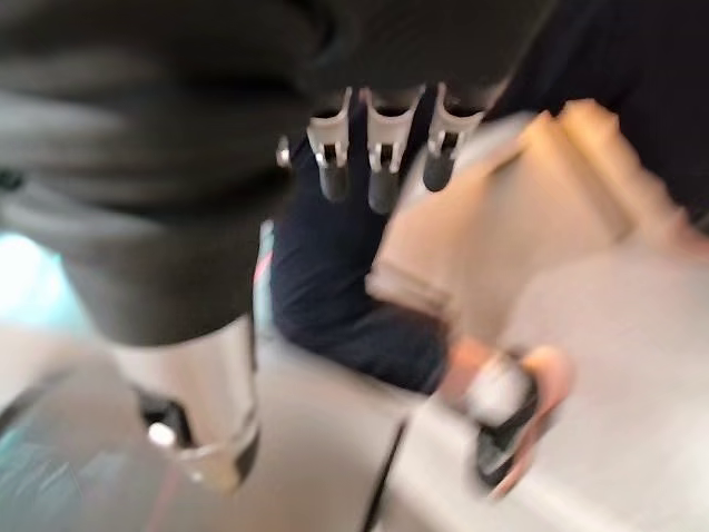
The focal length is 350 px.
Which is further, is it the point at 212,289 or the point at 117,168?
the point at 212,289

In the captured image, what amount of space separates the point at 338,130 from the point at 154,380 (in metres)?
0.108

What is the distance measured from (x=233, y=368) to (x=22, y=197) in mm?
65

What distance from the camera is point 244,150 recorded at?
61mm

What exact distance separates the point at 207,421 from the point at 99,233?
0.246ft

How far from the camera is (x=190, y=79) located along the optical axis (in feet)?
0.161

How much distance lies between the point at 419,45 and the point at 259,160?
0.034m

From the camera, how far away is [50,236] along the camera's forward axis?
62 mm

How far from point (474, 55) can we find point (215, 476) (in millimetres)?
168

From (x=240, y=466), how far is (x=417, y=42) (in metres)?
0.158

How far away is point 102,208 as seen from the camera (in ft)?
0.203

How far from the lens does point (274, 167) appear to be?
6.9 cm

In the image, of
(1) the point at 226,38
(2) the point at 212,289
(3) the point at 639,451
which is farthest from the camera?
(3) the point at 639,451

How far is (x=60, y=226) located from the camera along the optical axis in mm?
61

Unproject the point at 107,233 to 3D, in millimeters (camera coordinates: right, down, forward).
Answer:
(-45, -6, 62)

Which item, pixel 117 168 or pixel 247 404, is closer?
pixel 117 168

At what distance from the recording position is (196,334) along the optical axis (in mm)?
91

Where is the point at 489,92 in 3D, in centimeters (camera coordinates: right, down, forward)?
(3.7, -4.7, 10.2)

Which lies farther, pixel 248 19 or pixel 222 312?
pixel 222 312

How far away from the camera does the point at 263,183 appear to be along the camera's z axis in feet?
0.229

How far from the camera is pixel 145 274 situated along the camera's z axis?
7.3 centimetres

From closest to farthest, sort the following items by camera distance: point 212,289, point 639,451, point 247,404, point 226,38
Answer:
1. point 226,38
2. point 212,289
3. point 247,404
4. point 639,451

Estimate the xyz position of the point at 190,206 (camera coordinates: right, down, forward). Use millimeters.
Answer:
(-30, -11, 65)
